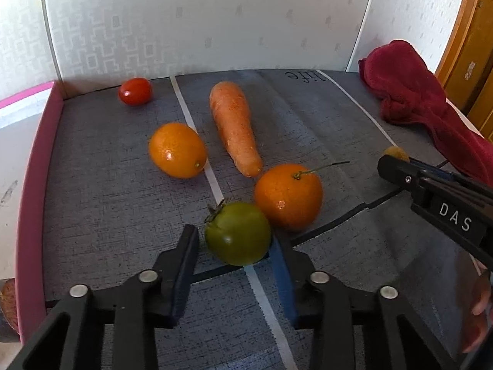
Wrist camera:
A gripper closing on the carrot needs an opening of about 2.3 cm.
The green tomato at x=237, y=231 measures 3.1 cm across.
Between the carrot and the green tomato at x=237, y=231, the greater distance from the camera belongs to the carrot.
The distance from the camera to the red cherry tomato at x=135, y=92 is 18.9 cm.
